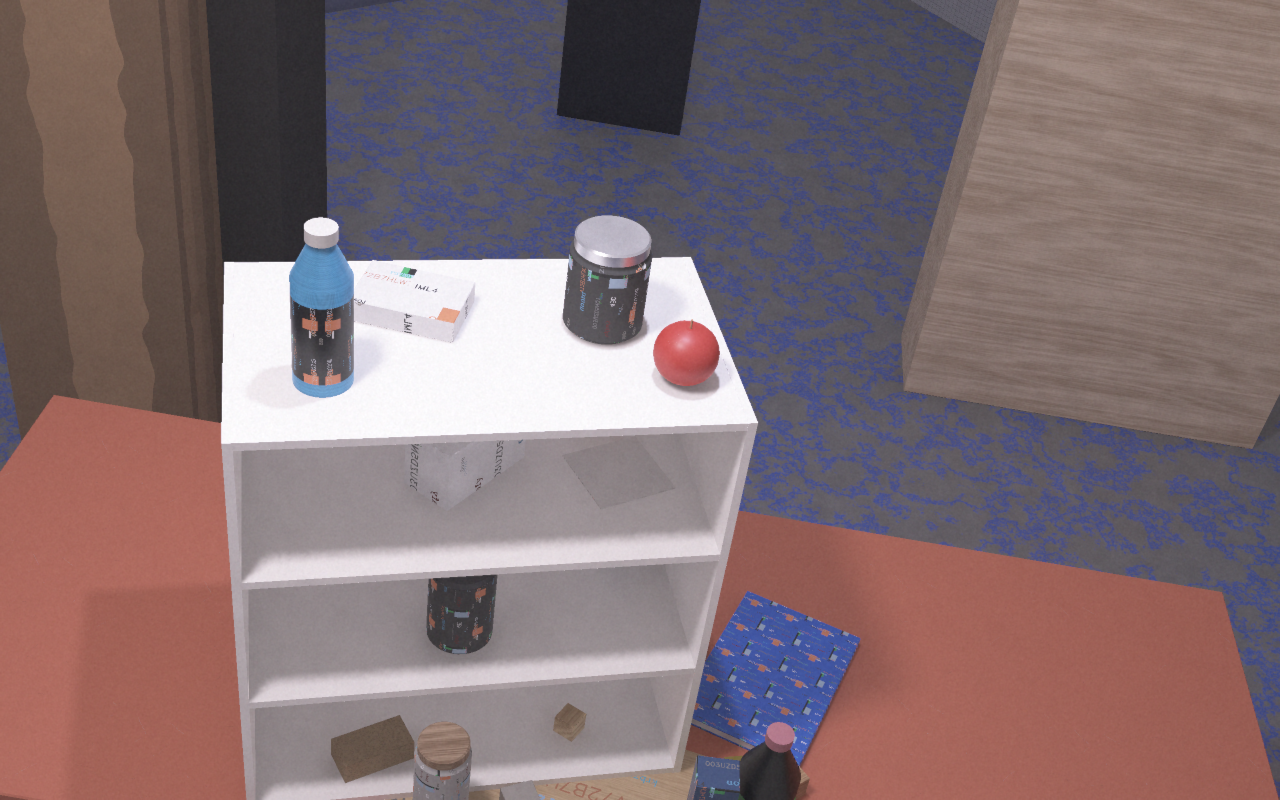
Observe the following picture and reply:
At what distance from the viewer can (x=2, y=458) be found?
9.817 feet

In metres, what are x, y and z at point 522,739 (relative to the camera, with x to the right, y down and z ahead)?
(-0.141, 0.408, 1.785)

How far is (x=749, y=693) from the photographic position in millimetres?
1883

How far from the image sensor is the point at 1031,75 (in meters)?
3.018

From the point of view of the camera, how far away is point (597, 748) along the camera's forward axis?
1.788 metres

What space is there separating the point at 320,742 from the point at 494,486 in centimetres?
40.8

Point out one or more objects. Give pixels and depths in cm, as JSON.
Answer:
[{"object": "bottle", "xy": [322, 314], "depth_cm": 133.8}, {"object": "box", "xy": [372, 748], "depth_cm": 171.0}]

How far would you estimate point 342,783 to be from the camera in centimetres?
170.5

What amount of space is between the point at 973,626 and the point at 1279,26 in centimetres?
156.2

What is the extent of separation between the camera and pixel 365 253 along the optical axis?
12.195 ft

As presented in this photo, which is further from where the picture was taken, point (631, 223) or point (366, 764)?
point (366, 764)

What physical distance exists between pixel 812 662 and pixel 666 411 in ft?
2.052

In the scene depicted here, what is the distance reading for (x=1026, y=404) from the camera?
352.1cm

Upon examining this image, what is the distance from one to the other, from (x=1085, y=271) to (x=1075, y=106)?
406 millimetres

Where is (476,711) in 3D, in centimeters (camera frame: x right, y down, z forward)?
(-19.9, 38.0, 181.0)

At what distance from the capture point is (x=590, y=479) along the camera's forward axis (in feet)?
5.320

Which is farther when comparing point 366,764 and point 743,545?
point 743,545

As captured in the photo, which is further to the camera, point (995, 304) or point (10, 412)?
point (995, 304)
